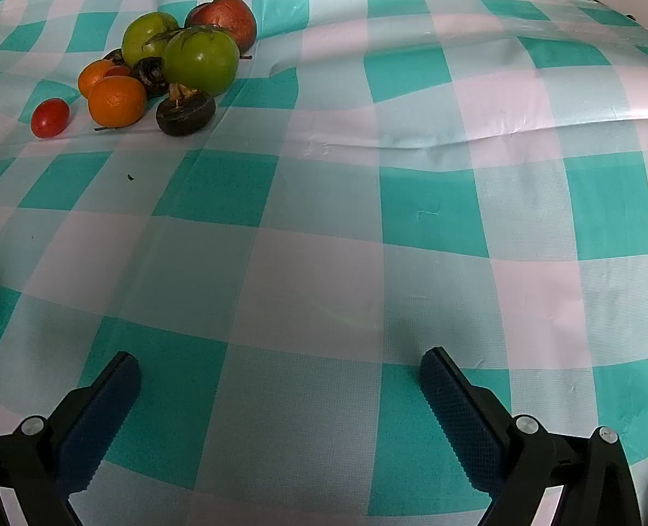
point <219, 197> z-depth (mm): 160
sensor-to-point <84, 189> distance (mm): 160
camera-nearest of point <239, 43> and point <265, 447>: point <265, 447>
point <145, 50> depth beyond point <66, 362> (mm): 111
